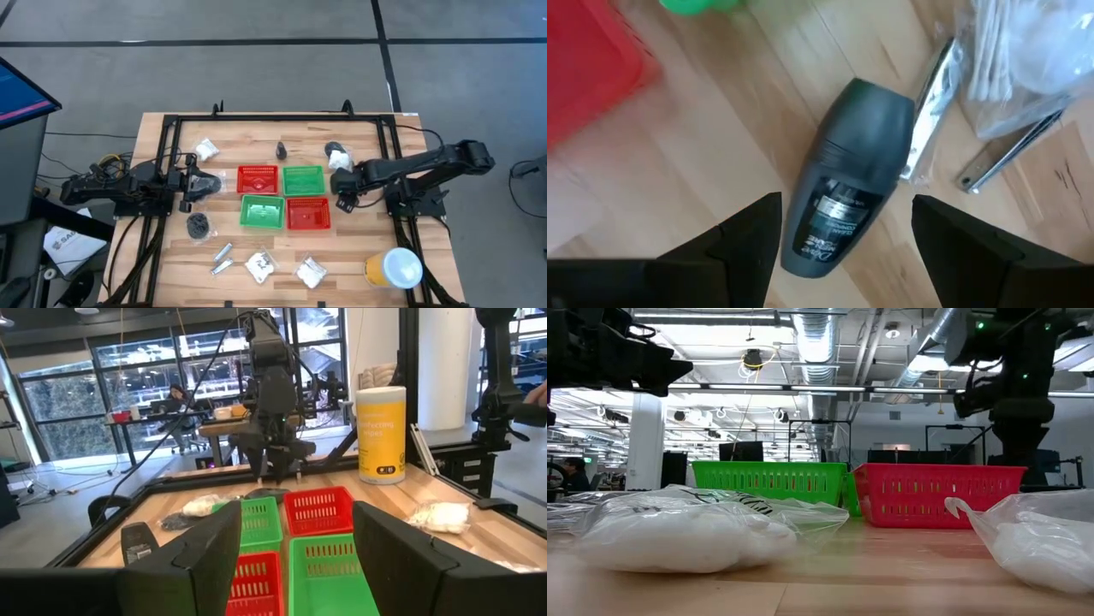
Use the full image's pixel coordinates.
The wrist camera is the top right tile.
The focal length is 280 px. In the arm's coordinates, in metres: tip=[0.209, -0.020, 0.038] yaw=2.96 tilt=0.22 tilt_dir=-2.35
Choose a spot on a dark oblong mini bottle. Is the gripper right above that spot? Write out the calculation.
Dark oblong mini bottle: pixel (845, 201)
Going straight down, the gripper lands at: (839, 190)
Error right in the image ≈ 0.003 m
Error up in the image ≈ -0.006 m
Image right, in the arm's axes = (cos(yaw), sin(yaw)) = (cos(2.96), sin(2.96)) = (-0.984, 0.181)
Image up, in the arm's axes = (-sin(yaw), cos(yaw)) = (-0.181, -0.984)
Move = error right · image right + error up · image up = 0.003 · (-0.984, 0.181) + (-0.006) · (-0.181, -0.984) = (-0.002, 0.006) m
Target = tip + move = (0.209, -0.020) + (-0.002, 0.006) = (0.207, -0.014) m
Distance to move = √((-0.002)² + 0.006²) = 0.006 m
Lined up (within 0.02 m)? 0.006 < 0.02, so yes
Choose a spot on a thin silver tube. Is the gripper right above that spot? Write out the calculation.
Thin silver tube: pixel (929, 102)
Going straight down, the gripper lands at: (839, 190)
Error right in the image ≈ 0.055 m
Error up in the image ≈ 0.040 m
Image right, in the arm's axes = (cos(yaw), sin(yaw)) = (cos(2.96), sin(2.96)) = (-0.984, 0.181)
Image up, in the arm's axes = (-sin(yaw), cos(yaw)) = (-0.181, -0.984)
Move = error right · image right + error up · image up = 0.055 · (-0.984, 0.181) + 0.040 · (-0.181, -0.984) = (-0.061, -0.029) m
Target = tip + move = (0.209, -0.020) + (-0.061, -0.029) = (0.148, -0.049) m
Distance to move = √((-0.061)² + (-0.029)²) = 0.068 m
Lined up (within 0.02 m)? 0.068 ≥ 0.02, so no
